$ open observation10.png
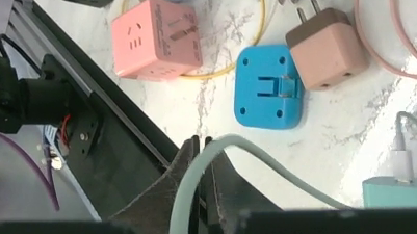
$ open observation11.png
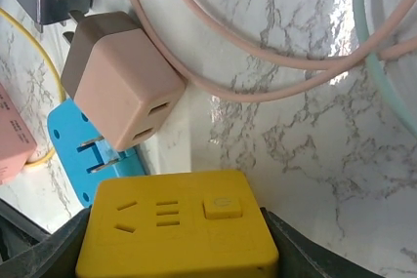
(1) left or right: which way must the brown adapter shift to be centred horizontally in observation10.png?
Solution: Left.
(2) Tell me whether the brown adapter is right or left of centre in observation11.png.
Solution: Left.
